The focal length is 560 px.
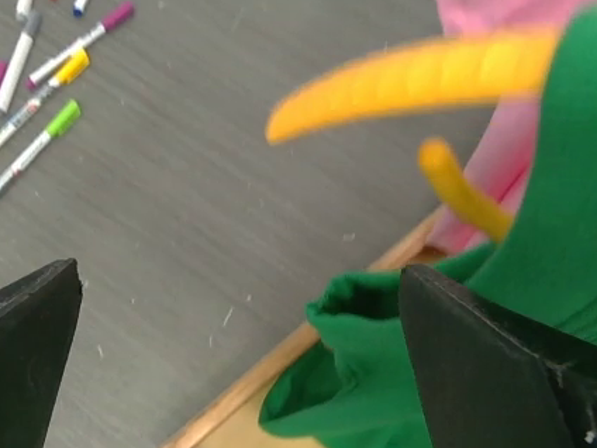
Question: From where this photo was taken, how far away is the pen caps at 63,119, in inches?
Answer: About 20.2 in

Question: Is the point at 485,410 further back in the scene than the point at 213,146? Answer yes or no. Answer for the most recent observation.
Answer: No

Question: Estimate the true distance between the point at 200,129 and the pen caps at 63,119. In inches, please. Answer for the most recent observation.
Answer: About 5.2 in

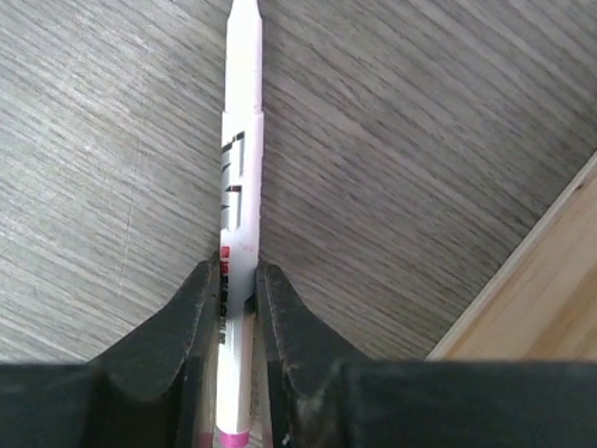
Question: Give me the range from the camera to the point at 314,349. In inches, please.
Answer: About 3.4 in

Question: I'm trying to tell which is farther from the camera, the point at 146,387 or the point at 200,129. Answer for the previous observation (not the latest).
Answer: The point at 200,129

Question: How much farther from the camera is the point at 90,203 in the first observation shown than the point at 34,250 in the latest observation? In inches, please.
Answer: 14.3 in

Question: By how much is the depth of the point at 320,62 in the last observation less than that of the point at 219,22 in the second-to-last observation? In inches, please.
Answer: 17.7 in

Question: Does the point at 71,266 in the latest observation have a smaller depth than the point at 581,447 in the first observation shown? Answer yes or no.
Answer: No

